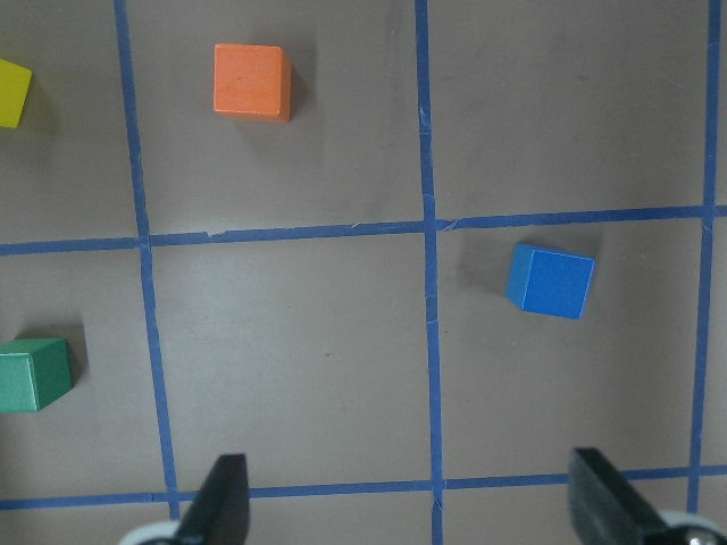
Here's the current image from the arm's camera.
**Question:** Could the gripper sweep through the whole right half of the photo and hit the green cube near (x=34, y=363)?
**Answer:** no

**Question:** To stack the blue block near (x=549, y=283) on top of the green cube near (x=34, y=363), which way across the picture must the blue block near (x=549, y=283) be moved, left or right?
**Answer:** left

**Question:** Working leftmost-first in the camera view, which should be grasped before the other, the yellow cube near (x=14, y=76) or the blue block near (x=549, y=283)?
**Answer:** the yellow cube

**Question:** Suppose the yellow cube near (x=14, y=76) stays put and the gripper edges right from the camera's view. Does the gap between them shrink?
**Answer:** no

